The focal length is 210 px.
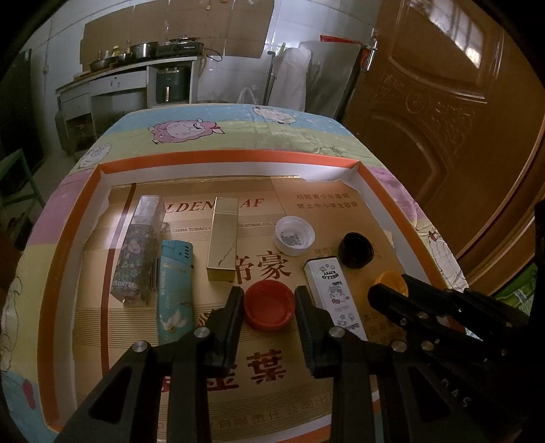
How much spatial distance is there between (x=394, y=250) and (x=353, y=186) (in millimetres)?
94

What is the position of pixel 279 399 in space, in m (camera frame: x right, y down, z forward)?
(0.005, 0.093, 0.094)

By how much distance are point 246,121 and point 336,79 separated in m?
1.138

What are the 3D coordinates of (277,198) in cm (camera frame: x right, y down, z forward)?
(0.7, -3.8, 20.0)

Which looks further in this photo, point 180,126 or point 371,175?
point 180,126

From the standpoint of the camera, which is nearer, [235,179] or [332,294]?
[332,294]

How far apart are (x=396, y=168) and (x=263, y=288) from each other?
71.2cm

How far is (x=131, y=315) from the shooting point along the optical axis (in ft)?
0.348

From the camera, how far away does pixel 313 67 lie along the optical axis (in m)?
1.270

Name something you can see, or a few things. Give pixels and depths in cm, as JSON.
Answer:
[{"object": "tray", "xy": [374, 182], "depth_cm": 21.3}, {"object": "red cap", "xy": [269, 305], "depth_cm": 12.6}]

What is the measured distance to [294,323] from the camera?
126 mm

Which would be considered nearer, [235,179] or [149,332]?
[149,332]

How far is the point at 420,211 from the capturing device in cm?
26.5

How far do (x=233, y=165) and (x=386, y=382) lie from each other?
0.687 ft

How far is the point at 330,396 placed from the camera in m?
0.098

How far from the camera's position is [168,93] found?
1.118m

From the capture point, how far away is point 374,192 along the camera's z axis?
0.701 ft

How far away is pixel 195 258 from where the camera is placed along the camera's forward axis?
14.2cm
